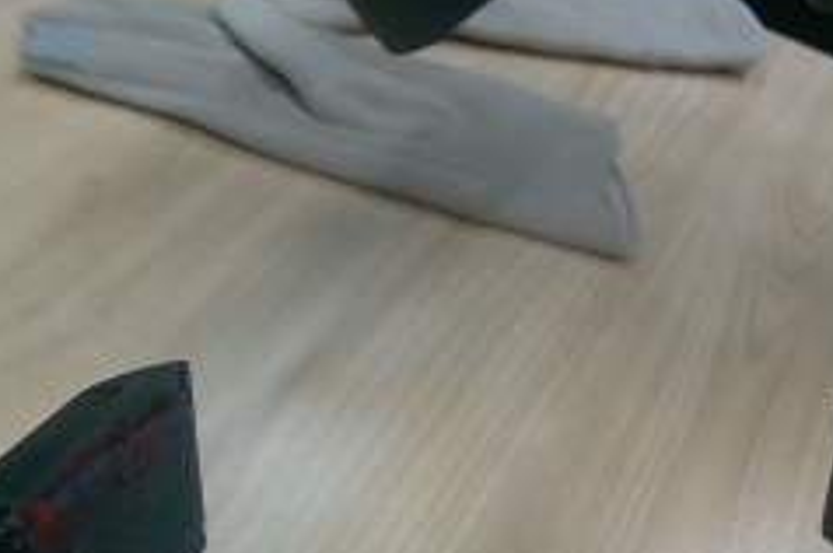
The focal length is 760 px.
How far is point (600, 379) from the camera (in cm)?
24.6
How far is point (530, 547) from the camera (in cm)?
20.5
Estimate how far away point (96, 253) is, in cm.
24.3
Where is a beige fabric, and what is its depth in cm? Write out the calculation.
Position in the image: (414, 127)
Opposite edges: (56, 4), (628, 202)
Size in pixels = sqrt((628 - 56)^2 + (202 - 4)^2) = 605 px
Actual size ≈ 25.0 cm
Depth = focal length * actual size / size in pixels = 760 * 25.0 / 605 = 31.4 cm
